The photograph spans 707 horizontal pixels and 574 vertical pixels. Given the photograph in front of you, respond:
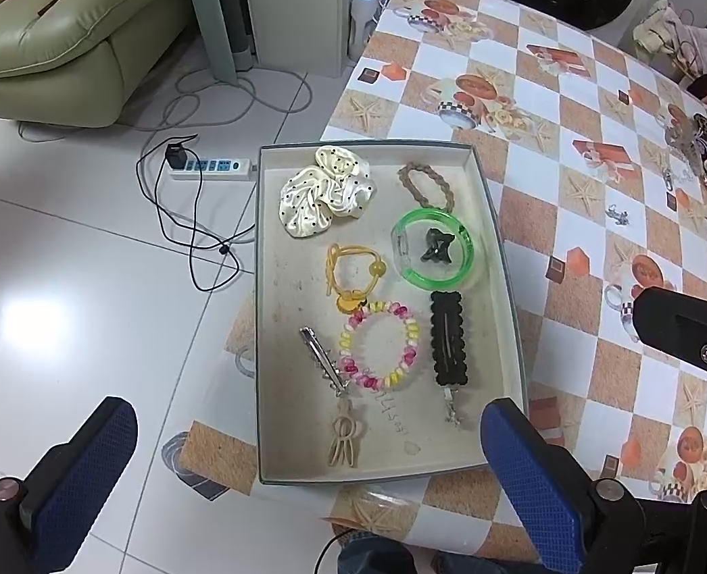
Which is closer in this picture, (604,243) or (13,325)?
(604,243)

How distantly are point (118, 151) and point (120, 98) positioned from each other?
0.234 m

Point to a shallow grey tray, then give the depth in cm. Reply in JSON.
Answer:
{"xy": [509, 306], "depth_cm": 33.8}

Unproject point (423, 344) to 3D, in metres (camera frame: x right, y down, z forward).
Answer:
(0.059, 0.048, 0.347)

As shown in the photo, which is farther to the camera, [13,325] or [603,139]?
[13,325]

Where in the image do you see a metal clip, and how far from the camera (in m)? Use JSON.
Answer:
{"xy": [321, 360], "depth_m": 0.328}

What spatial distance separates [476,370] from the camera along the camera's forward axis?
34.5 centimetres

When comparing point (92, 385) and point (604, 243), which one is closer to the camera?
point (604, 243)

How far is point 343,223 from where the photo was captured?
381 millimetres

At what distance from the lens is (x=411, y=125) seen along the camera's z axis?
433 millimetres

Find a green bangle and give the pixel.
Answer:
[432, 278]

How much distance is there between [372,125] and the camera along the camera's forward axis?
0.428m

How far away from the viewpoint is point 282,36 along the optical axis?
1.057 meters

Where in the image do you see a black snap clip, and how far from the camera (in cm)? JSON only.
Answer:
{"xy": [450, 340], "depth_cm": 34.6}

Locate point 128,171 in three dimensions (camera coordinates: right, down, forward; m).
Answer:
(-0.636, -0.334, 1.035)

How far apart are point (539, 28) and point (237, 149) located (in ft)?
2.737

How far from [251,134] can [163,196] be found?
0.302m

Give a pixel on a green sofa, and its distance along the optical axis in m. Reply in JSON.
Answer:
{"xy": [62, 15], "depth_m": 0.586}

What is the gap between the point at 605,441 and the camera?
333mm

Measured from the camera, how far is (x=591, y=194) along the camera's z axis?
0.423 m

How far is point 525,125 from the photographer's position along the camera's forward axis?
0.448 metres

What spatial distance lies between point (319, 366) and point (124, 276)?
0.820 meters

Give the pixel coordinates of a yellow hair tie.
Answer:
[348,269]
